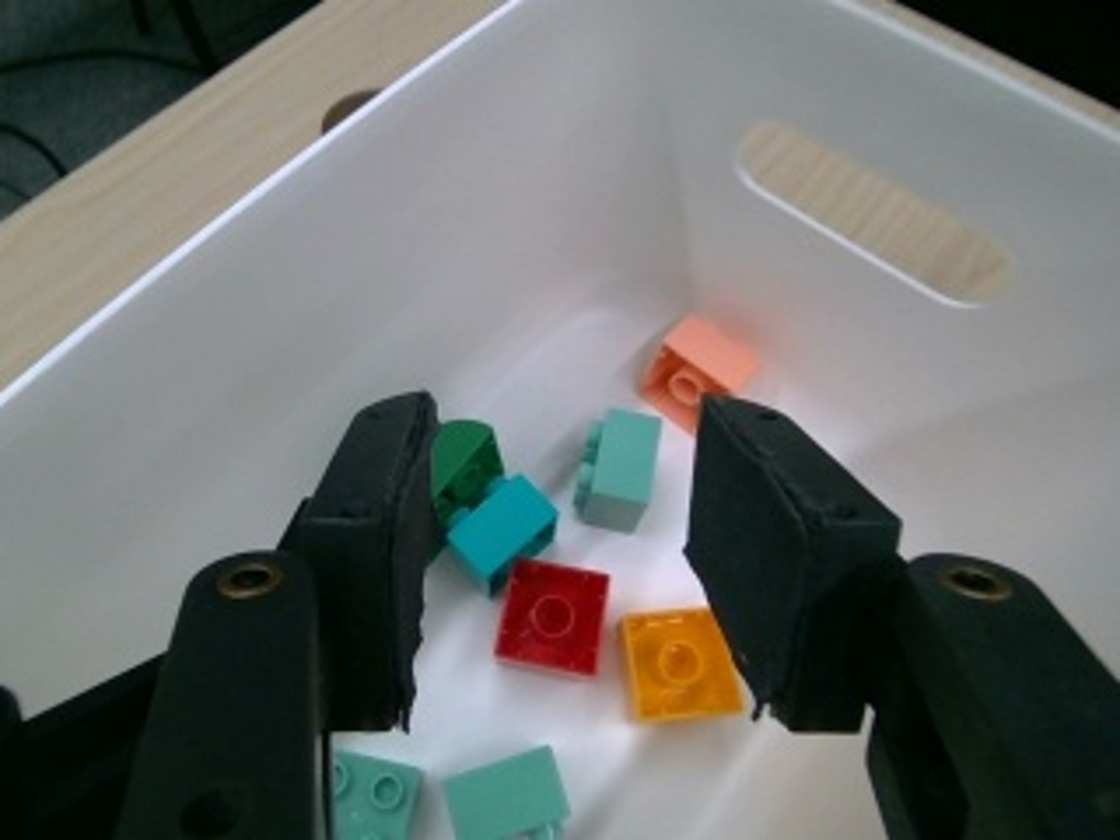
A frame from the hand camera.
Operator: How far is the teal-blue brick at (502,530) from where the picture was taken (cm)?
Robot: around 23.9 centimeters
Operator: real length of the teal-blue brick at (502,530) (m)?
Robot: around 0.034 meters
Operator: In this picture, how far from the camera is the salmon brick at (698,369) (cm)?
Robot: around 26.6 centimeters
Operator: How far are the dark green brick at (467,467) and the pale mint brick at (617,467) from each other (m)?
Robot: around 0.049 meters
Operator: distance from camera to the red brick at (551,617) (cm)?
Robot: around 23.8 centimeters
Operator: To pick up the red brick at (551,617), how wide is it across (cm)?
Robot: around 2.9 centimeters
